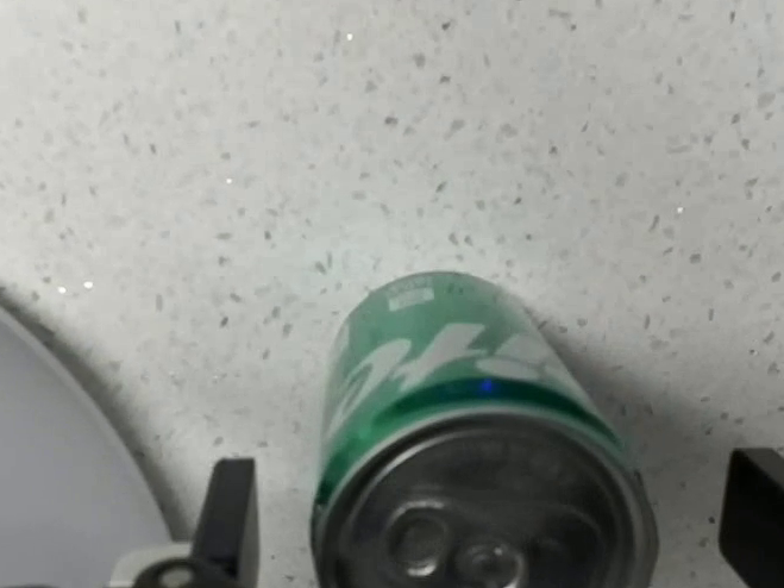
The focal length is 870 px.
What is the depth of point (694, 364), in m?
0.236
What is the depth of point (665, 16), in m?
0.208
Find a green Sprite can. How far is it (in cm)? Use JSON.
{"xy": [487, 538], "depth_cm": 13.8}
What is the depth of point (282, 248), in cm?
22.7
